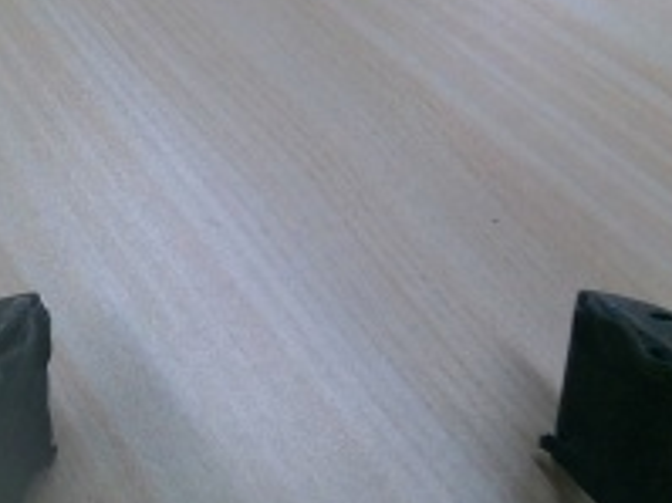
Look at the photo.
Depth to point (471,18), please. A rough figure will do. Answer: That's 6 inches.
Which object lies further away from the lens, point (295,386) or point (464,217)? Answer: Farther: point (464,217)
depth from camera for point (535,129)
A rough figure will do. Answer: I'd estimate 6 inches.
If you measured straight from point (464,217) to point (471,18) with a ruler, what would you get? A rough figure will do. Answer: It's about 2 inches.
